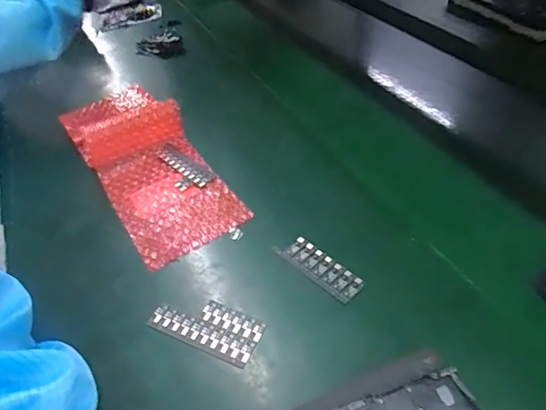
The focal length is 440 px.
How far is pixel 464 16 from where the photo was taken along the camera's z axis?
0.827 meters

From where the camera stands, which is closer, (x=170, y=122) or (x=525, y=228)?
(x=525, y=228)

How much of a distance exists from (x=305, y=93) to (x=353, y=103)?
80 millimetres

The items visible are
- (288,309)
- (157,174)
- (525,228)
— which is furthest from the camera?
(288,309)

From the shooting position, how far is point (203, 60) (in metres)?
0.805

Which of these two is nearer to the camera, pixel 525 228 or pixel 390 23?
pixel 525 228

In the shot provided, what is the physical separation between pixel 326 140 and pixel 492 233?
0.224m

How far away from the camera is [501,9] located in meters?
0.777

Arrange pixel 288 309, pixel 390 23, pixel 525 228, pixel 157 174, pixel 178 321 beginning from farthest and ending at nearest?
pixel 390 23 > pixel 288 309 > pixel 157 174 > pixel 525 228 > pixel 178 321

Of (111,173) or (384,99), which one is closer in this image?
(111,173)

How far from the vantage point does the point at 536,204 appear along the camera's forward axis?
1.623ft

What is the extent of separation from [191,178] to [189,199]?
33mm

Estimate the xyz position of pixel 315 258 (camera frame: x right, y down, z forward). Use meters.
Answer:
(0.040, 0.050, 0.417)

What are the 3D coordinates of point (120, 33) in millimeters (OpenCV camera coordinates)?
(-306, -343, 885)

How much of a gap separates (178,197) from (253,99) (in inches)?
10.06

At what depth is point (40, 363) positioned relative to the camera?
0.300 metres

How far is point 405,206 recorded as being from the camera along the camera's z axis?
51.7 centimetres

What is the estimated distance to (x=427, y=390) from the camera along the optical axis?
29.8cm

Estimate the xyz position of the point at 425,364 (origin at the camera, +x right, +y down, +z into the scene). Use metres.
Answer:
(0.108, 0.113, 0.314)

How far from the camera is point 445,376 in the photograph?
30.1 cm

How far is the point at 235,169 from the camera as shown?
2.207 ft

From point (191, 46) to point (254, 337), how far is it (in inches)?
24.48

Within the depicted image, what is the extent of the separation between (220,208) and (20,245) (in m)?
0.219
